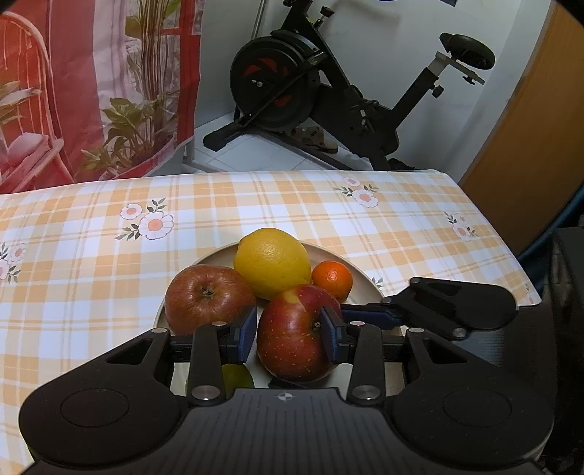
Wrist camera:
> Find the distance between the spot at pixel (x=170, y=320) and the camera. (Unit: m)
approximately 0.165 m
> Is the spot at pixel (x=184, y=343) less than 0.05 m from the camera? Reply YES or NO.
NO
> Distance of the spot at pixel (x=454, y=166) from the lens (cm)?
approximately 110.9 cm
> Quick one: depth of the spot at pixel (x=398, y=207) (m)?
approximately 0.365 m
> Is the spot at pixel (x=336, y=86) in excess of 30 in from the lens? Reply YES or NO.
YES
